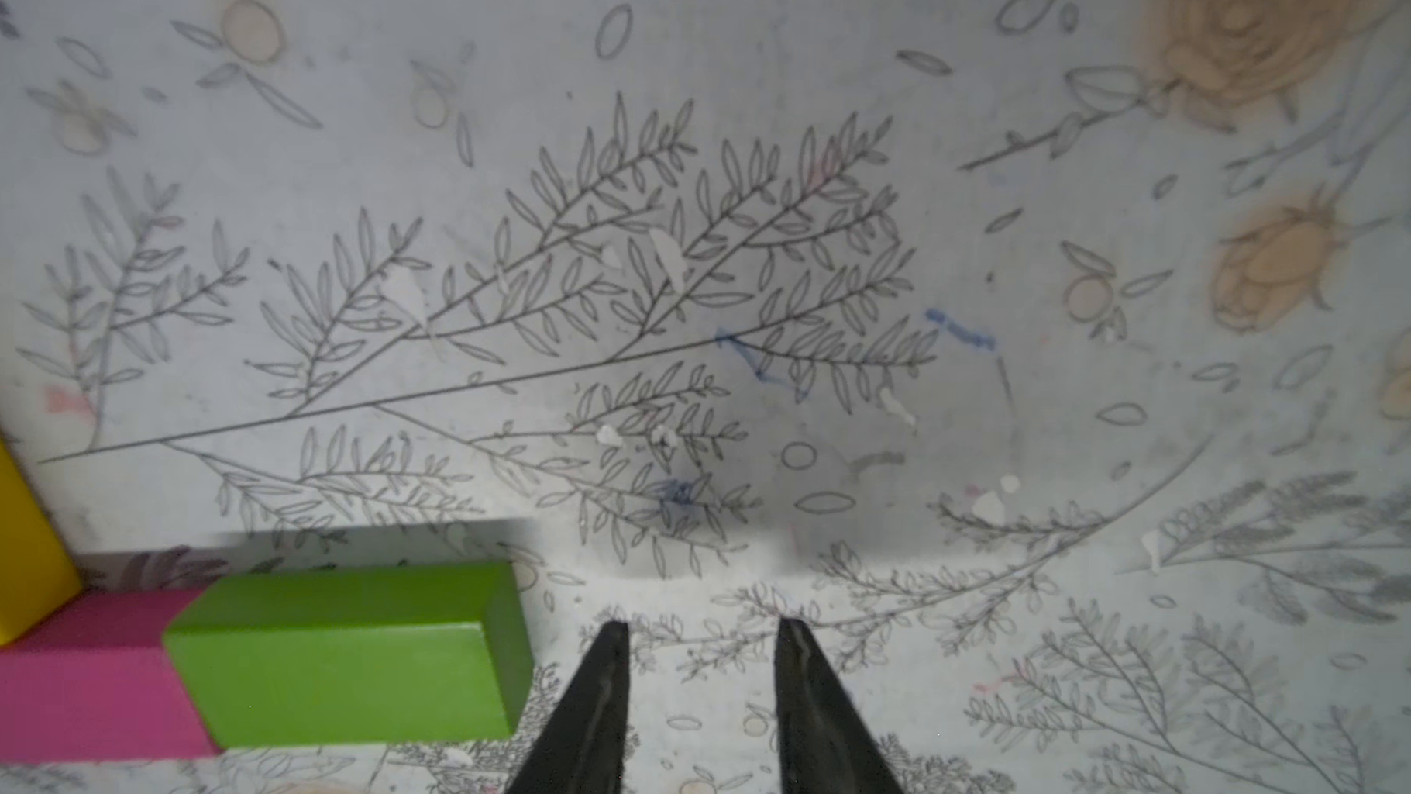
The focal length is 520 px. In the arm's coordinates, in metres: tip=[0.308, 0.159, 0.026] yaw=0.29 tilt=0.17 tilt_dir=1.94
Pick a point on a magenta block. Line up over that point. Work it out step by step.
Magenta block: at (101, 675)
Going straight down, the gripper lands at: (706, 589)
Offset right in the image ≈ -0.114 m
Offset up in the image ≈ -0.009 m
Image right, in the arm's axes = (cos(yaw), sin(yaw)) = (cos(0.29), sin(0.29)) = (0.958, 0.286)
Image up, in the arm's axes = (-sin(yaw), cos(yaw)) = (-0.286, 0.958)
Move = offset right × image right + offset up × image up = -0.114 × (0.958, 0.286) + (-0.009) × (-0.286, 0.958) = (-0.107, -0.041) m
New position = tip + move = (0.308, 0.159) + (-0.107, -0.041) = (0.201, 0.118) m
Length of the move = √((-0.107)² + (-0.041)²) = 0.115 m
Lined up before moving (within 0.02 m)? 0.115 ≥ 0.02, so no
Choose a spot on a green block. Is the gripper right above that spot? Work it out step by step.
Green block: at (376, 653)
Going straight down, the gripper lands at: (706, 589)
Offset right in the image ≈ -0.061 m
Offset up in the image ≈ -0.002 m
Image right, in the arm's axes = (cos(yaw), sin(yaw)) = (cos(0.29), sin(0.29)) = (0.958, 0.286)
Image up, in the arm's axes = (-sin(yaw), cos(yaw)) = (-0.286, 0.958)
Move = offset right × image right + offset up × image up = -0.061 × (0.958, 0.286) + (-0.002) × (-0.286, 0.958) = (-0.058, -0.019) m
New position = tip + move = (0.308, 0.159) + (-0.058, -0.019) = (0.250, 0.140) m
Length of the move = √((-0.058)² + (-0.019)²) = 0.061 m
Lined up (within 0.02 m)? 0.061 ≥ 0.02, so no
